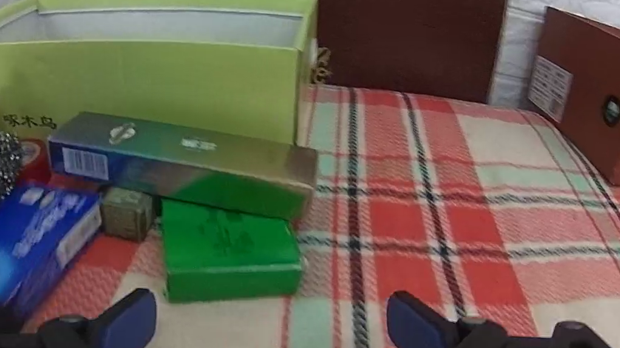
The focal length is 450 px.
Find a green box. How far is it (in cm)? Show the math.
Pixel: (229, 257)
Endpoints: (163, 252), (297, 243)
Span in the image = sqrt((297 - 163)^2 + (252 - 243)^2) = 134 px
Physical span: about 6.2 cm
Depth = focal length * physical span / span in the image = 450 * 6.2 / 134 = 20.8 cm
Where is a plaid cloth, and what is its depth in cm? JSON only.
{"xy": [480, 217], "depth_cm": 25.7}
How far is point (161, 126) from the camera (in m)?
0.246
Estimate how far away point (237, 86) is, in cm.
24.0
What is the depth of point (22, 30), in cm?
36.5
